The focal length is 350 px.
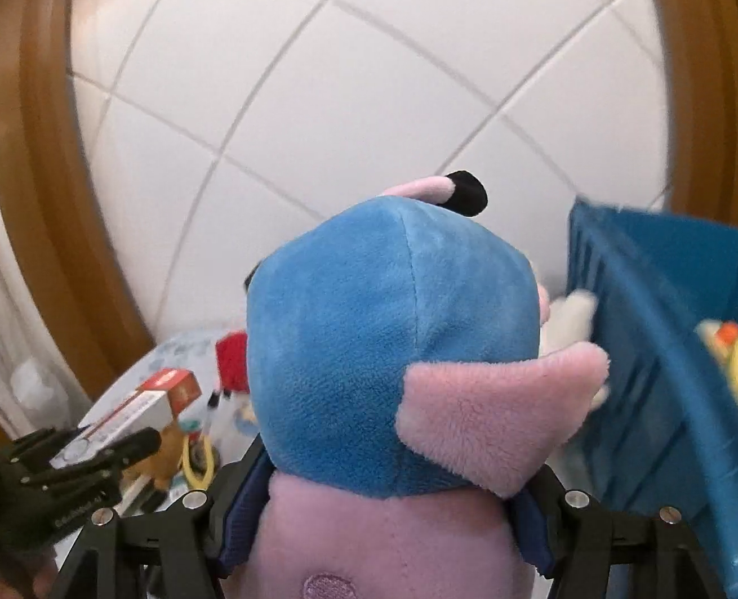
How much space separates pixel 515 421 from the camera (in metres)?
0.07

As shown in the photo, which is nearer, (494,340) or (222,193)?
(494,340)

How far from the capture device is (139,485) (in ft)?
1.34

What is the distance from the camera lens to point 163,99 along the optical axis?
1.985 feet

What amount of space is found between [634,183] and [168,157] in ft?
3.49

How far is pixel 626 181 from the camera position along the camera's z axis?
57.9 cm

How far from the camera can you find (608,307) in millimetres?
283

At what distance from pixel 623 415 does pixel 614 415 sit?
2.4cm

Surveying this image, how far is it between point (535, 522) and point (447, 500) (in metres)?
0.02

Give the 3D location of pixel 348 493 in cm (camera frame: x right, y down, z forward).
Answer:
(-0.5, 4.7, 7.5)

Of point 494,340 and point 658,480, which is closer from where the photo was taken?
point 494,340

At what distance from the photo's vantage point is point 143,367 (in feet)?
2.54

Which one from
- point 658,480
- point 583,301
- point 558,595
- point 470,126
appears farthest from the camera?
point 470,126

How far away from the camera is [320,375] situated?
0.263 feet

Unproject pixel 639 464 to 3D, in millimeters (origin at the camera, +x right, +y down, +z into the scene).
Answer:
(199, 116, 176)

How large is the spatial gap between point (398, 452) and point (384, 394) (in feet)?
0.05

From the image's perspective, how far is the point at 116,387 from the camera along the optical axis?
2.360 ft

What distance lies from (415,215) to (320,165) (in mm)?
642

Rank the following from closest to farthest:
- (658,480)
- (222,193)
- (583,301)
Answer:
(658,480) < (583,301) < (222,193)

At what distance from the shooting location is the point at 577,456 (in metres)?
0.38

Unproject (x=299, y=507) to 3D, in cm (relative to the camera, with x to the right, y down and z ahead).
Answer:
(-1.8, 5.2, 7.5)

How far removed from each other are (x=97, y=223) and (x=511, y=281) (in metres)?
1.04

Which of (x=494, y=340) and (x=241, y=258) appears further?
(x=241, y=258)
